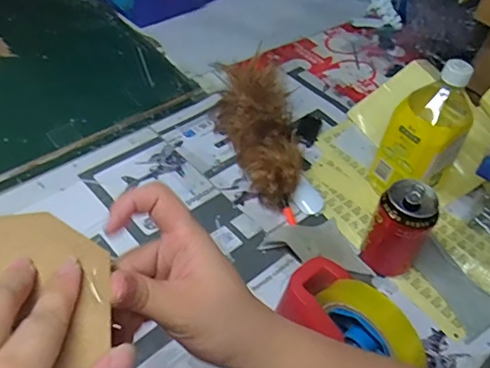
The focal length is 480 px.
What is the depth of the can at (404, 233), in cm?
55.4
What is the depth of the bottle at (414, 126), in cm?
61.0
